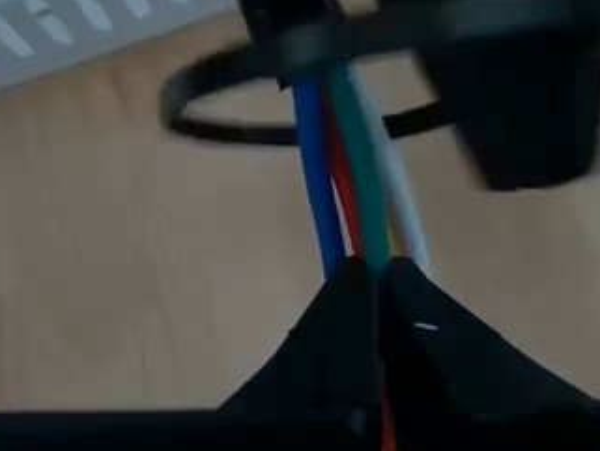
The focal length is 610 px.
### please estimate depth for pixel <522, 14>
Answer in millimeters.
71 mm

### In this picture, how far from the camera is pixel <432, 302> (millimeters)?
85 mm

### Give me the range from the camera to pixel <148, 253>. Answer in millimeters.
204 mm

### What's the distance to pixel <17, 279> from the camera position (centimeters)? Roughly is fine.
20 cm

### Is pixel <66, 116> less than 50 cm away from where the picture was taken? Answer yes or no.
Yes

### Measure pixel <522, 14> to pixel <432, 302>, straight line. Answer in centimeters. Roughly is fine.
4 cm

